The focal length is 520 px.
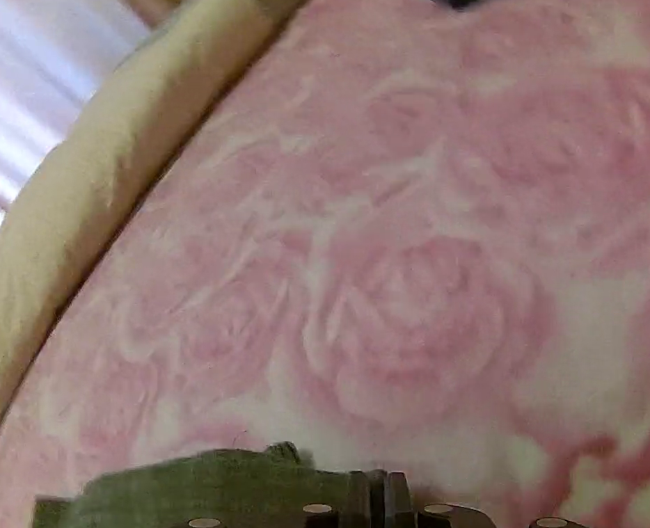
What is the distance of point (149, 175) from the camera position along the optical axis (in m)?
0.63

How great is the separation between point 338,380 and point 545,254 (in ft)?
0.32

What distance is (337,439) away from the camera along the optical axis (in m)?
0.19

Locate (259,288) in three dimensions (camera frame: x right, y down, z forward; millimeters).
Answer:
(-38, 13, 298)

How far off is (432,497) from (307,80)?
0.43 m

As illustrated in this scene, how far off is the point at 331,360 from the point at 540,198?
11.2 cm

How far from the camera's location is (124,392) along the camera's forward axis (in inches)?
13.65

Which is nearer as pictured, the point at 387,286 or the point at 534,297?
the point at 534,297

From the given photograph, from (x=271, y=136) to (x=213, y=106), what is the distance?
0.28m

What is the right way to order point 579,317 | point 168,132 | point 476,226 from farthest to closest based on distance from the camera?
1. point 168,132
2. point 476,226
3. point 579,317

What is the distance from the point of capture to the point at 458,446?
0.511ft

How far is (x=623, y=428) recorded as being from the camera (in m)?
0.12

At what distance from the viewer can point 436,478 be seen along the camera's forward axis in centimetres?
15.3

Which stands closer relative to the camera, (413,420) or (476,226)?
(413,420)

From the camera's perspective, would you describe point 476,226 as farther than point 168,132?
No

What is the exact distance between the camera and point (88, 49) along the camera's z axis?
158.7cm

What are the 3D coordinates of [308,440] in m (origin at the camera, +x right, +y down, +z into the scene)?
(-0.007, 0.071, 0.201)

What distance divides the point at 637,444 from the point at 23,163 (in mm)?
1856

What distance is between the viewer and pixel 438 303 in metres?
0.20

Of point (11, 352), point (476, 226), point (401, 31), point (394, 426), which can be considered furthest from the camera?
point (11, 352)

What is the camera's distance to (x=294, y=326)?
254mm

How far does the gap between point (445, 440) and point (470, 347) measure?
35 millimetres

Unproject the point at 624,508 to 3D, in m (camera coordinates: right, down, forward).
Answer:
(0.079, 0.062, 0.109)
